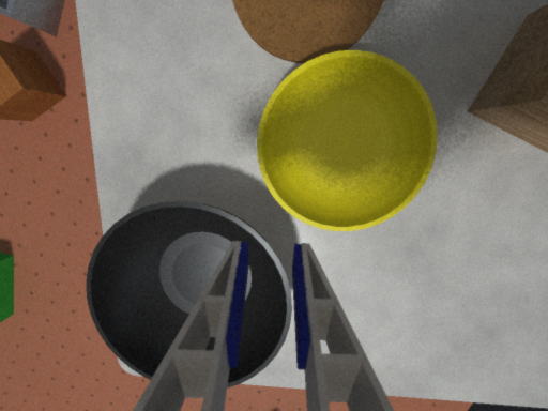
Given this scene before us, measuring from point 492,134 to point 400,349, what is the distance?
159mm

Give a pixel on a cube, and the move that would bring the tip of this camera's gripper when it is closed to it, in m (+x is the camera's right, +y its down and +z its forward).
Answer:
(25, 84), offset (-0.139, -0.087, 0.055)

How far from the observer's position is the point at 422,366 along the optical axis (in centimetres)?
21.7

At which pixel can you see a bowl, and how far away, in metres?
[347, 140], 0.181 metres

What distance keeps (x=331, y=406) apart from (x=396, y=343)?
0.075 meters

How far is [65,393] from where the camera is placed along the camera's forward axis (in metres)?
0.248

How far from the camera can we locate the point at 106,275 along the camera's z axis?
0.608ft

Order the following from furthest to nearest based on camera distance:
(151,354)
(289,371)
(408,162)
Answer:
(289,371) → (151,354) → (408,162)

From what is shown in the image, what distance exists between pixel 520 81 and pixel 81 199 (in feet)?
0.884

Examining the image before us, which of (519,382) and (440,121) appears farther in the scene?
(519,382)

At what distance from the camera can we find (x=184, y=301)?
0.214 metres

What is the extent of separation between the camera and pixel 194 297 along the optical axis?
0.699 ft

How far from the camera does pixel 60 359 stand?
0.240 meters

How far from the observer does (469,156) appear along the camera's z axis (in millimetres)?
181

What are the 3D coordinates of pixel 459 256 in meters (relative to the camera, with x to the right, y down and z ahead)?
(0.125, 0.034, 0.196)

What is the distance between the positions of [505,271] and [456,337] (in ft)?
0.190

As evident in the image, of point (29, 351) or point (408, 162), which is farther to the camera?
point (29, 351)

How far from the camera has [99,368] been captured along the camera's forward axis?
0.239 meters

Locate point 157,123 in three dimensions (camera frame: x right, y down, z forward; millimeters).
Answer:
(-76, -54, 191)
